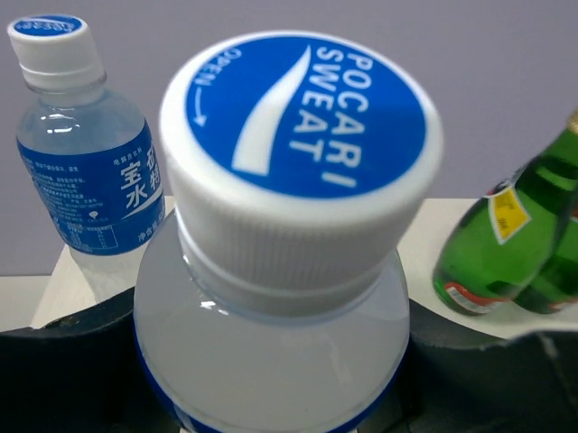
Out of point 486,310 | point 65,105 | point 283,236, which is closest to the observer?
point 283,236

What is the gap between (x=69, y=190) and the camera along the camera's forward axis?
16.9 cm

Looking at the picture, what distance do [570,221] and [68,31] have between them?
1.076 ft

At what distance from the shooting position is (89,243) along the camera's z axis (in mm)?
195

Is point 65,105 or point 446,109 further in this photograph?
point 446,109

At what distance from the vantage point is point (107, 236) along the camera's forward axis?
0.194 m

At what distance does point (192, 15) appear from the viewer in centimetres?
38.1

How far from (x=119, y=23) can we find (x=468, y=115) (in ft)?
1.529

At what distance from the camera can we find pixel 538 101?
501 millimetres

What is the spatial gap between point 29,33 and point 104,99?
3.6 cm

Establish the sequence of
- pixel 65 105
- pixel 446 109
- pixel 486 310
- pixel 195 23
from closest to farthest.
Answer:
pixel 65 105
pixel 486 310
pixel 195 23
pixel 446 109

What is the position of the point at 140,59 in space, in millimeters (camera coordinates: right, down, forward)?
(-172, -185, 408)

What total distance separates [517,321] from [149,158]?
0.329m

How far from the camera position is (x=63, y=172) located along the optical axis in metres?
0.163

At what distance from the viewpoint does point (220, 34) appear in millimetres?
396

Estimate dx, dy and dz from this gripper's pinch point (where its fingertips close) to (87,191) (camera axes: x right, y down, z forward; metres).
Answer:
(-0.092, -0.031, 0.022)

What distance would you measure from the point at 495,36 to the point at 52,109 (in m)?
0.476

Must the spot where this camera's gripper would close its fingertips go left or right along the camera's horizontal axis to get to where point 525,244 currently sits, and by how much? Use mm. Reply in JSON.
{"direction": "right", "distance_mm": 172}

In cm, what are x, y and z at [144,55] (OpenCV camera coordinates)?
(-16.6, -18.9, 40.5)

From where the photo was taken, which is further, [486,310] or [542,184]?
[486,310]

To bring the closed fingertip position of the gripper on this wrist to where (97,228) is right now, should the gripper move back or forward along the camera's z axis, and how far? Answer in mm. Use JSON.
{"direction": "forward", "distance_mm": 38}

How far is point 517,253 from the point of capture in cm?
24.9

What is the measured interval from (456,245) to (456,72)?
0.939 feet

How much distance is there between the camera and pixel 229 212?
0.175ft

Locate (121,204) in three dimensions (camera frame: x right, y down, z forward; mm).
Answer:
(-87, -8, 185)

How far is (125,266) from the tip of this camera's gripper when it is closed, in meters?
0.116

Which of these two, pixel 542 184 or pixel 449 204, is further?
pixel 449 204
